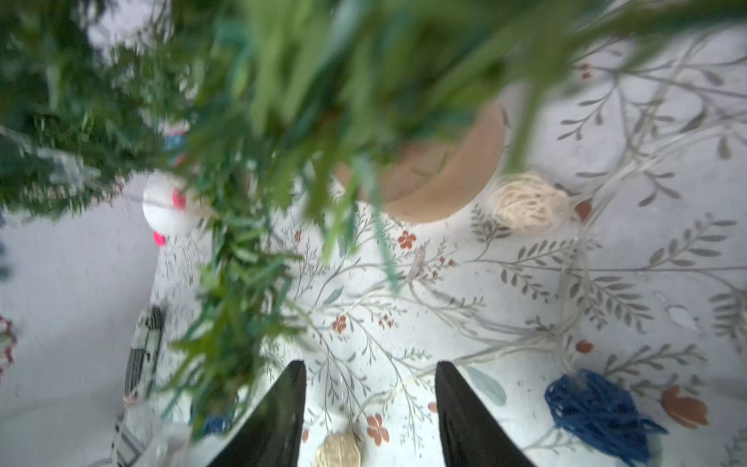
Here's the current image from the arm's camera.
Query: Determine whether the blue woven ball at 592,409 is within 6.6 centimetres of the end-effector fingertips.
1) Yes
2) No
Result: 2
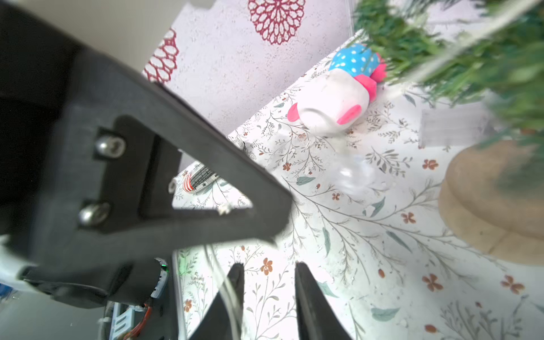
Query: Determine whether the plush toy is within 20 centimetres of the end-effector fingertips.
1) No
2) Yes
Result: 1
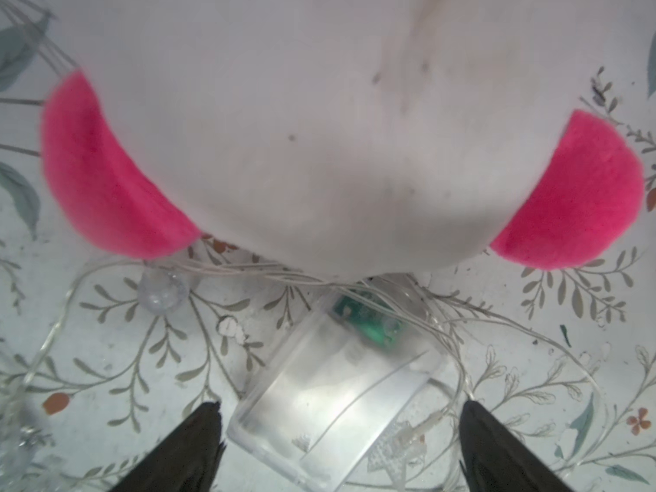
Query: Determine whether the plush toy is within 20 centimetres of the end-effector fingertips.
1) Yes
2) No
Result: 1
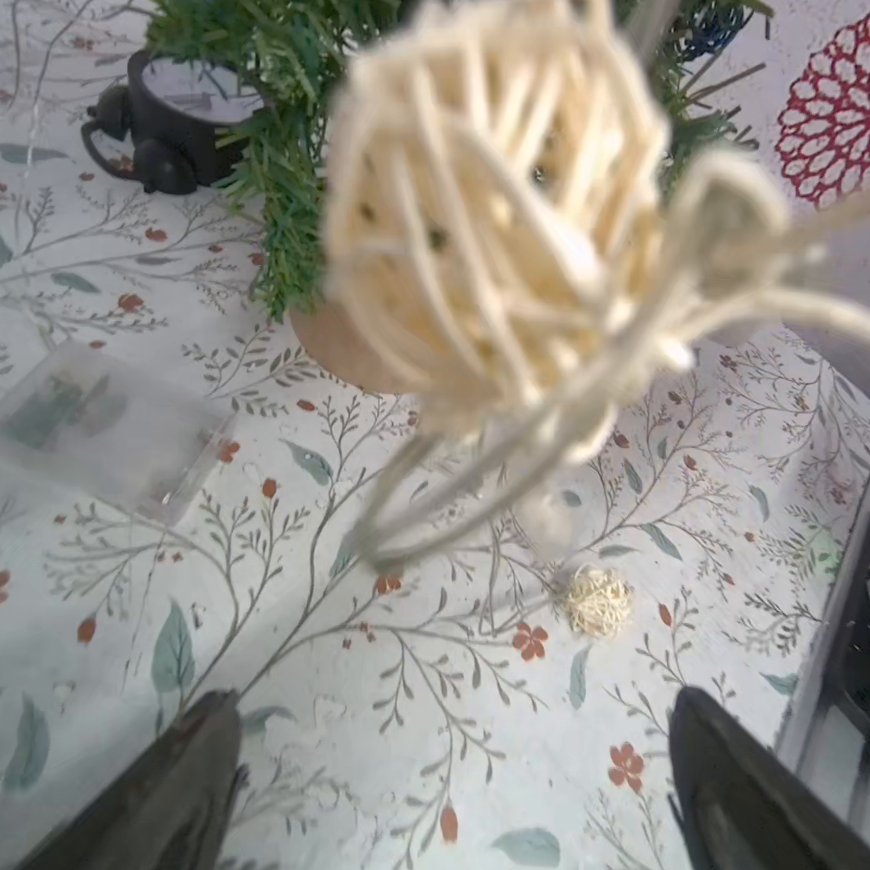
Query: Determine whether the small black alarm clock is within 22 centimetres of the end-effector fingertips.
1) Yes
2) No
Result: 2
